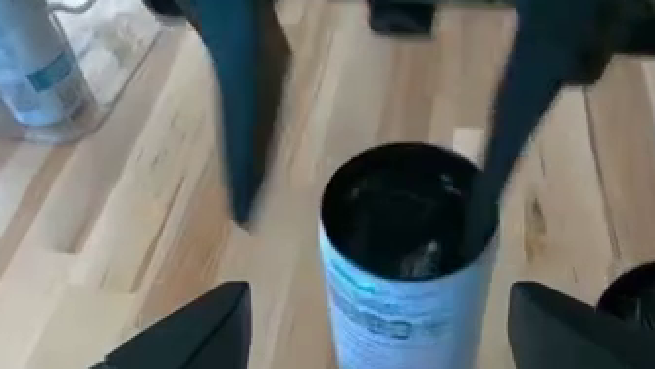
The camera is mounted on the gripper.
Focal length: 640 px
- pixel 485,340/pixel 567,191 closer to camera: pixel 485,340
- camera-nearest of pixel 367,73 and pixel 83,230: pixel 83,230
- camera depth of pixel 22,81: 438 millimeters
